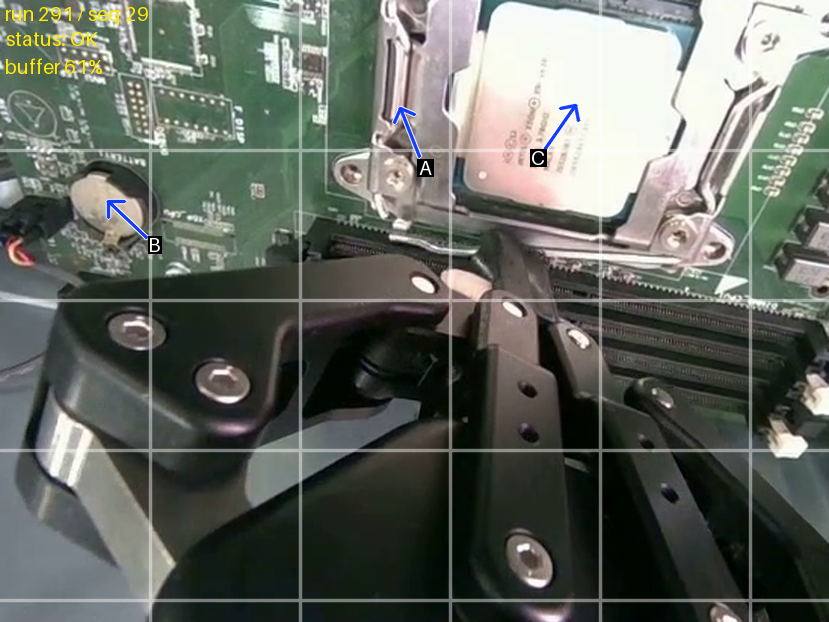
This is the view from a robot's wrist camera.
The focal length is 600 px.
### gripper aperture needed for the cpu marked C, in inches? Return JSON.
{"answer_in": 1.7}

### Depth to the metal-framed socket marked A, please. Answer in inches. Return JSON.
{"answer_in": 5.3}

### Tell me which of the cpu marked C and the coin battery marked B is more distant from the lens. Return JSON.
{"answer": "coin battery"}

